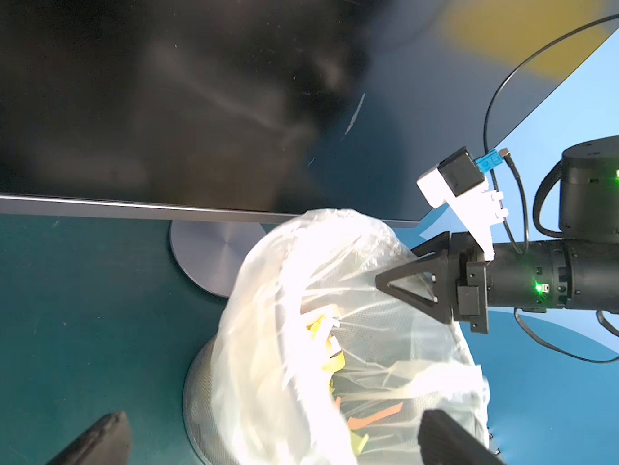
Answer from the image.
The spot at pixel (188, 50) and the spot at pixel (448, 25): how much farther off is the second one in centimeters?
about 9.3 centimeters
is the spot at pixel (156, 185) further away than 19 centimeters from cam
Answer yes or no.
yes
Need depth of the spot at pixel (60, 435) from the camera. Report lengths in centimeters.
about 27.9 centimeters
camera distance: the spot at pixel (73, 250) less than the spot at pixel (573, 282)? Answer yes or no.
no
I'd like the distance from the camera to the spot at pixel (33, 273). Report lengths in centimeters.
about 32.7 centimeters
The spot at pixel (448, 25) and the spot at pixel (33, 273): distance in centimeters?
about 49.9 centimeters
